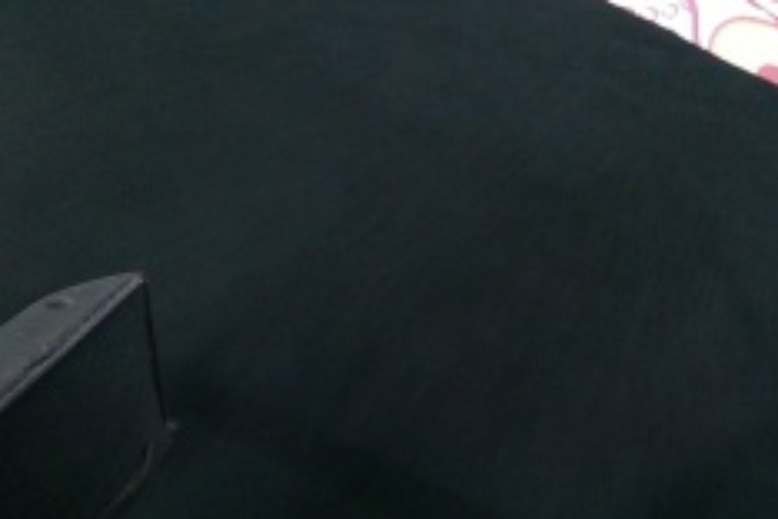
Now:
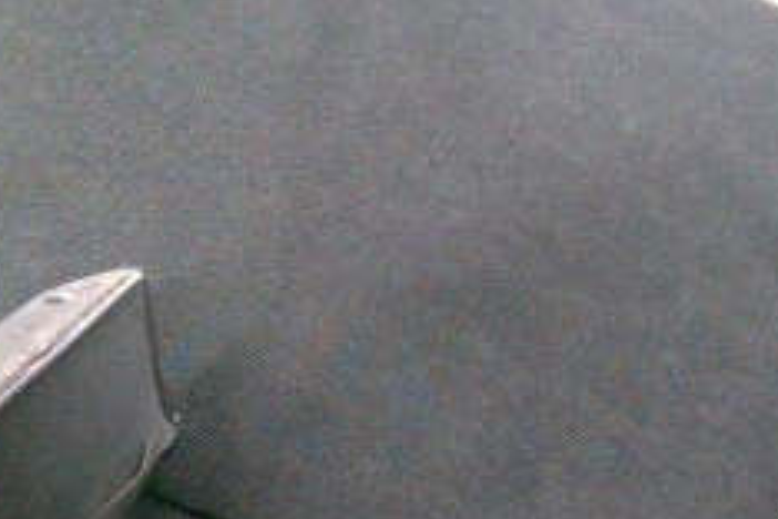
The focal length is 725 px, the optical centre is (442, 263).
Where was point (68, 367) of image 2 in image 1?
on the gripper
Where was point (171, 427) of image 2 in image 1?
moved
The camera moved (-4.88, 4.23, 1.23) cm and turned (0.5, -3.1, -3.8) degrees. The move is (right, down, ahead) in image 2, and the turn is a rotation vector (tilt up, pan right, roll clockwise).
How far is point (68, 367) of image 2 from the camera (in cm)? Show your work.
In image 1: it moves with the camera, so can't triangulate
Estimated depth ≈ 7.2 cm
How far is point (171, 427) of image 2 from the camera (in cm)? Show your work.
In image 1: it moved, so can't triangulate
Estimated depth ≈ 9.4 cm
